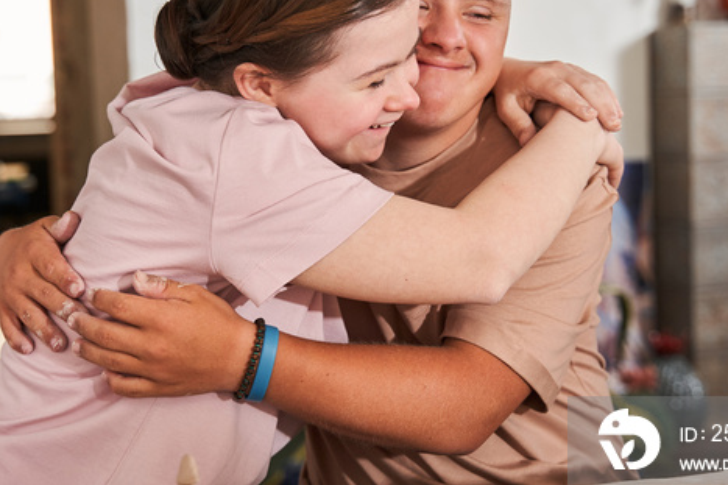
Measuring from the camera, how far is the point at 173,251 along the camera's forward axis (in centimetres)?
114

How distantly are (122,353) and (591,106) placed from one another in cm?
70

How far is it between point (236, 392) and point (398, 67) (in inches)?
18.7

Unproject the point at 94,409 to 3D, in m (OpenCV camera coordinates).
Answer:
(-0.33, 0.20, 1.17)

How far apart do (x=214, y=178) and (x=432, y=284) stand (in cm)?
27

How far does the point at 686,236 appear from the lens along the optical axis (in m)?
4.85

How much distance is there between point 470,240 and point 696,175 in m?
3.96

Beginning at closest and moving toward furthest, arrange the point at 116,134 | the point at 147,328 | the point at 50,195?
the point at 147,328
the point at 116,134
the point at 50,195

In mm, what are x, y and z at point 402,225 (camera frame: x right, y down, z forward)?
(44, -20, 1100)

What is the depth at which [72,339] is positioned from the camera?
1.21 metres

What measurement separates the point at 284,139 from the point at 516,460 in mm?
579

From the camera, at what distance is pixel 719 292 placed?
4.91 meters

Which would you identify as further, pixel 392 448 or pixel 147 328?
pixel 392 448

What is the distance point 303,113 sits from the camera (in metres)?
1.26

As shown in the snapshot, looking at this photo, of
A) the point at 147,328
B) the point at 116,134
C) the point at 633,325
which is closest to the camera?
the point at 147,328

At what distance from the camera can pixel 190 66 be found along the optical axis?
4.28ft

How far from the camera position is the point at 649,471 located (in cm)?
158

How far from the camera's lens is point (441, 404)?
3.94ft

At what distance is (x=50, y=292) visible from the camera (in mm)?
1199

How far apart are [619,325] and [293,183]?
12.2ft

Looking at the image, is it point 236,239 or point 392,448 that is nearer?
point 236,239

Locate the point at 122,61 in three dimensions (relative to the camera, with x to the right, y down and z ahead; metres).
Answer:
(-0.97, -0.72, 3.82)

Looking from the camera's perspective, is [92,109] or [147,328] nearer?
[147,328]
